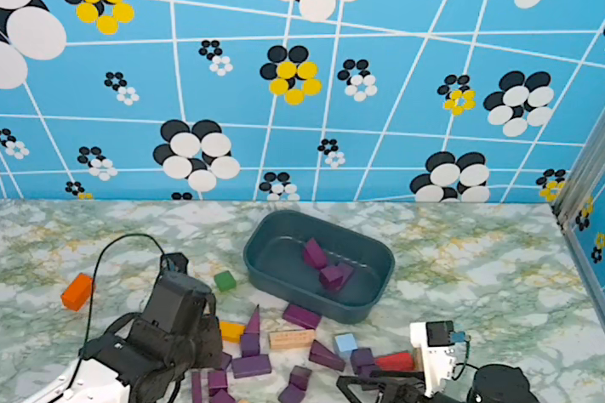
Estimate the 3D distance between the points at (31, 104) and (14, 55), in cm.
9.5
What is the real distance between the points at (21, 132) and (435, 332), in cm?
79.7
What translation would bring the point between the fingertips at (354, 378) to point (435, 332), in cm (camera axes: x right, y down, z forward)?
8.2, -7.1, -8.0
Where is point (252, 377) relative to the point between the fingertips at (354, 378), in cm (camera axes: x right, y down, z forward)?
-13.0, 2.7, 16.3
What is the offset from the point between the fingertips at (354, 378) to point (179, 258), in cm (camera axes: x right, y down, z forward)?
-23.0, -16.1, -5.8
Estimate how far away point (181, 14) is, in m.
0.969
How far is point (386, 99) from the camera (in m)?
1.084
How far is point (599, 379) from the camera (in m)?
0.987
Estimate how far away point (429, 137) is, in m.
1.146
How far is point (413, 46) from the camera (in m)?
1.008
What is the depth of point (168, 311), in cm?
65.9
